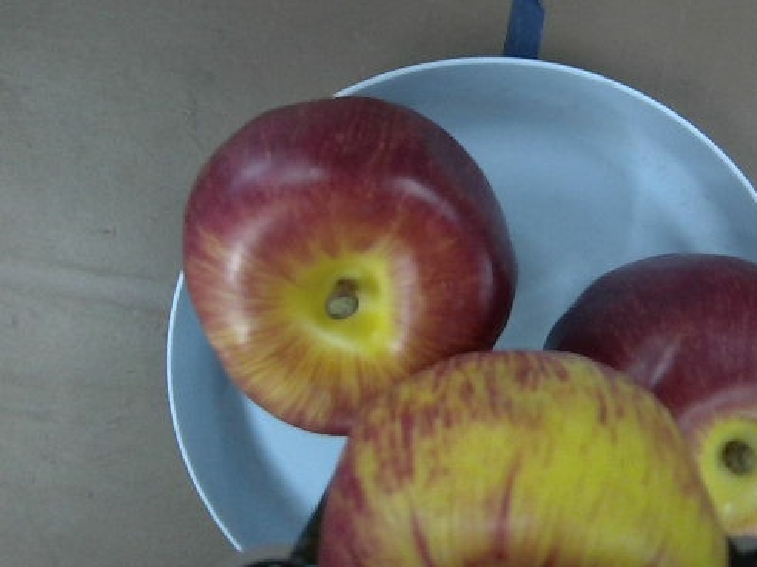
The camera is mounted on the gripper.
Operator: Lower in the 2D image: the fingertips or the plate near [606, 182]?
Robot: The fingertips
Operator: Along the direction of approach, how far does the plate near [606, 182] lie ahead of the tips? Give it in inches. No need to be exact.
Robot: 2 in
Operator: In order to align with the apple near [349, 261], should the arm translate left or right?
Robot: Left
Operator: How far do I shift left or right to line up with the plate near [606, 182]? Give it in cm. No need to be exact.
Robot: Right: 3 cm
